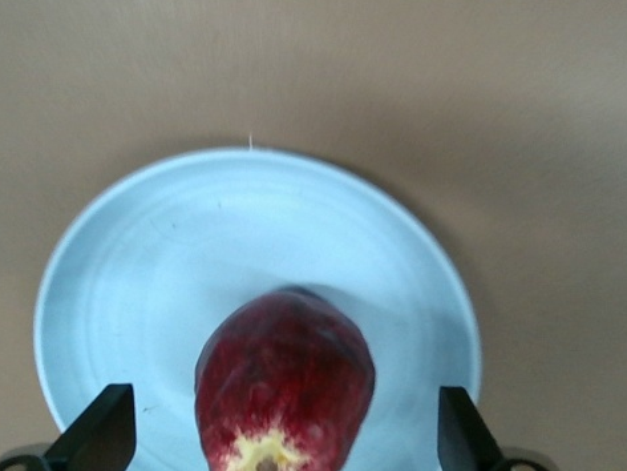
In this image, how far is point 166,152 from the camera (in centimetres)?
22.9

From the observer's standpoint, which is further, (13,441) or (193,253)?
(13,441)

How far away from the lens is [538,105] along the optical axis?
8.30 inches

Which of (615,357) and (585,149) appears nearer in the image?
(585,149)

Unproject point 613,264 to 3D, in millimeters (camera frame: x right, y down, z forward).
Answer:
(135, 13, 229)

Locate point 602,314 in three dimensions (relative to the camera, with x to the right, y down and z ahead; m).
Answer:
(0.134, 0.037, 0.237)

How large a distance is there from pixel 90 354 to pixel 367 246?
143mm

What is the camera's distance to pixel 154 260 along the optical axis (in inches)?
9.36

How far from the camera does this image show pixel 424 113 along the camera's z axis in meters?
0.215

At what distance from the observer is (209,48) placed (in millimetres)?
214

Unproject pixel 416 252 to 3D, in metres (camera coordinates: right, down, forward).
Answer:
(0.043, 0.007, 0.214)

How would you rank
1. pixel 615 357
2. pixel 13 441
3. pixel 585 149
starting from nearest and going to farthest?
pixel 585 149
pixel 615 357
pixel 13 441

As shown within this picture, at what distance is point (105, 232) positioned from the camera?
226 millimetres

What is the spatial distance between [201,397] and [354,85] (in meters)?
0.137

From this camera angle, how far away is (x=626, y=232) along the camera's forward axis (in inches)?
8.83

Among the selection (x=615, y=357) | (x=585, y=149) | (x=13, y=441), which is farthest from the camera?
(x=13, y=441)

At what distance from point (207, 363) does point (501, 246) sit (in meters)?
0.136

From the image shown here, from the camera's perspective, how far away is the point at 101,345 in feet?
0.821

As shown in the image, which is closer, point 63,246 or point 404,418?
point 63,246

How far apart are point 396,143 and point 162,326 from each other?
14.0 cm

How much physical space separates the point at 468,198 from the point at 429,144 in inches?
1.17

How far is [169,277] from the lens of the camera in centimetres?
24.2

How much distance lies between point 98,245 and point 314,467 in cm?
13.2
